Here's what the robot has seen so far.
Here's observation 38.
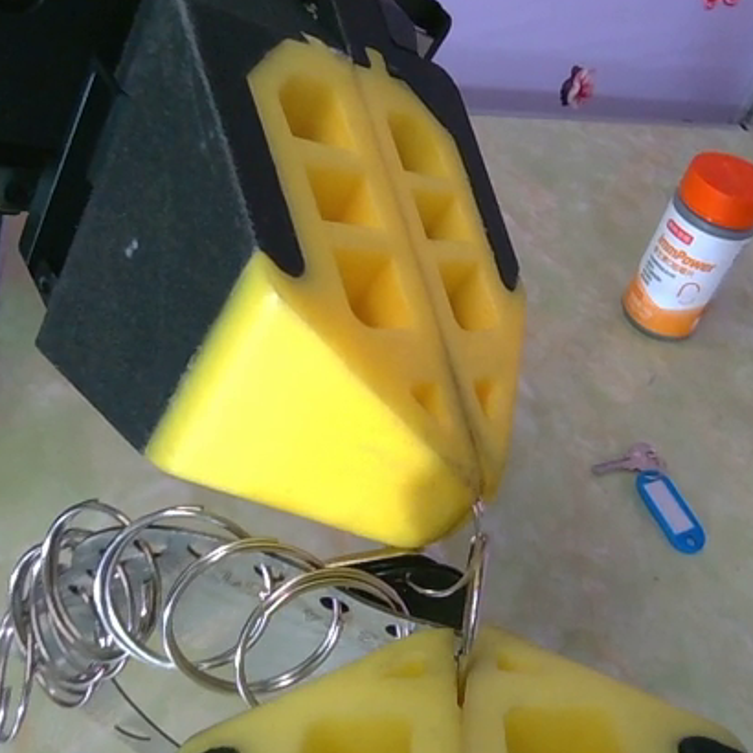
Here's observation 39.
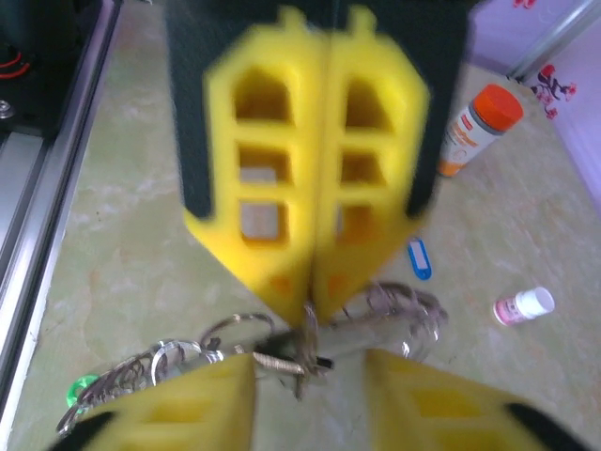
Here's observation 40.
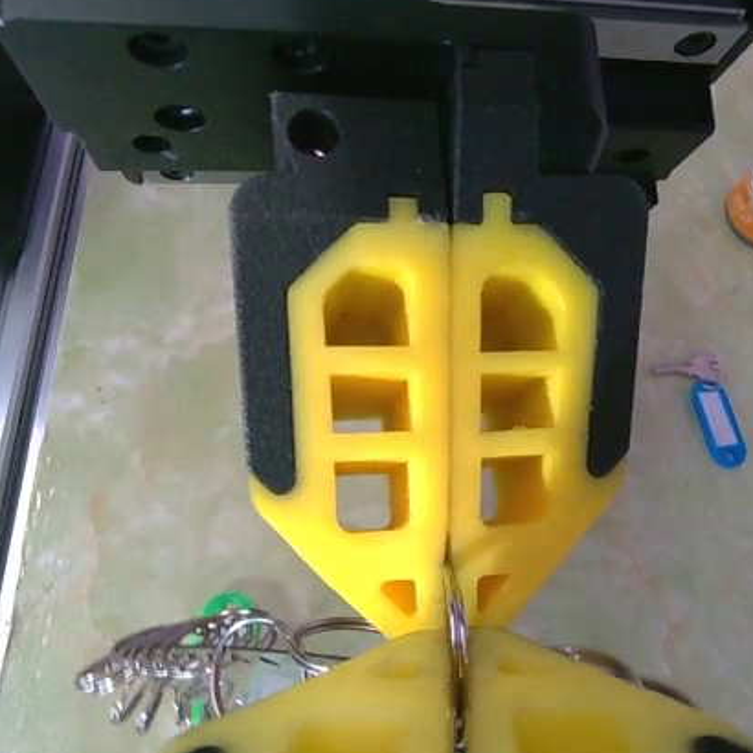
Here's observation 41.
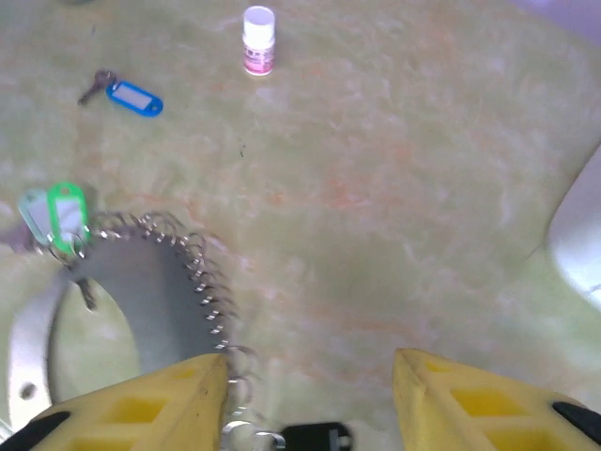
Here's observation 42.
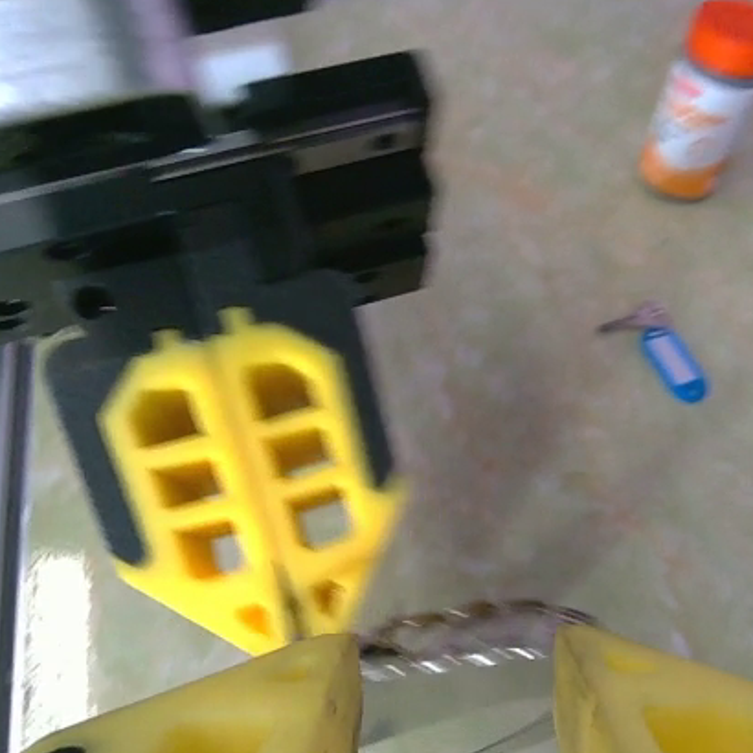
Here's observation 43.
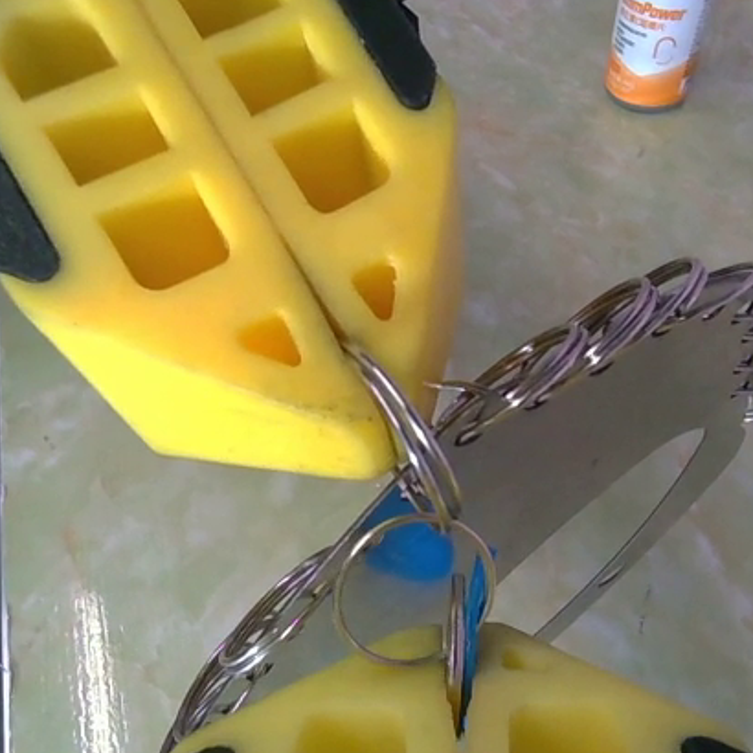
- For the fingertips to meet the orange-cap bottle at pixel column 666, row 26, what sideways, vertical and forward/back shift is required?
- right: 122 millimeters; up: 88 millimeters; forward: 374 millimeters
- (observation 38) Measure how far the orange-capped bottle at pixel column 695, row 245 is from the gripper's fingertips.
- 368 millimeters
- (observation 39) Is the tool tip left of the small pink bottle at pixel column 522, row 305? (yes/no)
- yes
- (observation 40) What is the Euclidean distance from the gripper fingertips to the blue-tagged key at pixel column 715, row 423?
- 311 millimeters
